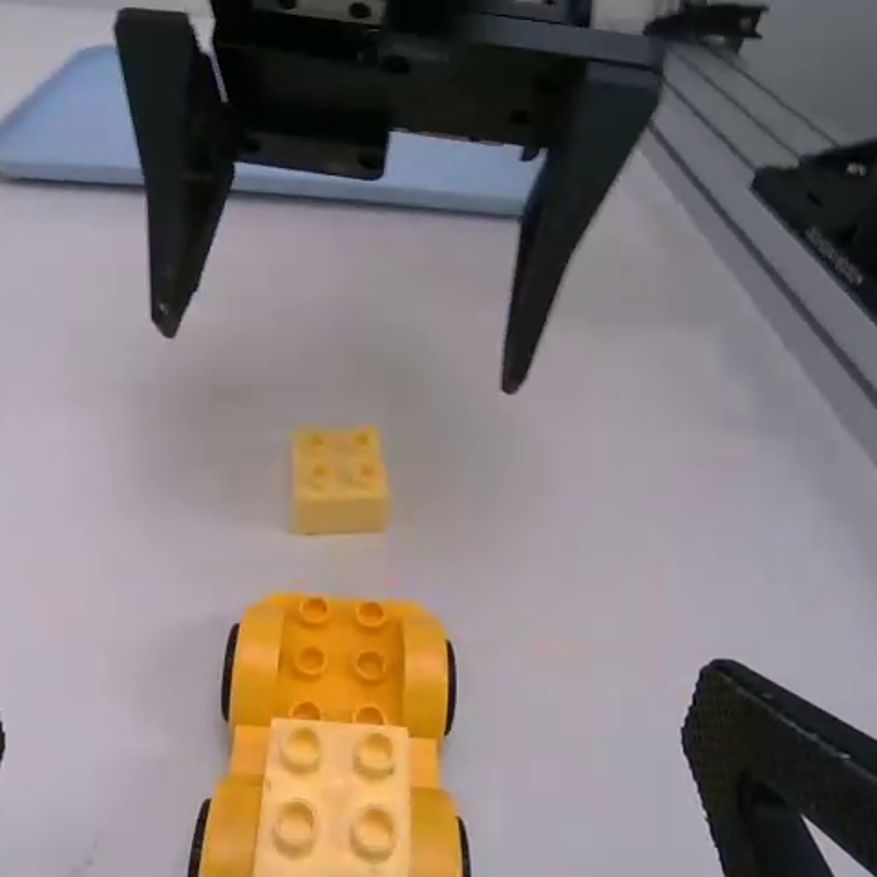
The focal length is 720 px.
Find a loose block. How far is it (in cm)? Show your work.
Pixel: (342, 483)
Opposite edges: (340, 428), (340, 534)
Size in the image = 534 - 428 = 106 px
Actual size ≈ 4.0 cm
Distance = focal length · actual size / size in the image = 720 · 4.0 / 106 = 27.2 cm
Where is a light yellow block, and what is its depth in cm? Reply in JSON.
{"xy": [338, 804], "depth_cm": 14.9}
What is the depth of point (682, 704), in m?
0.21
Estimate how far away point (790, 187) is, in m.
0.39
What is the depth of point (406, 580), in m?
0.24
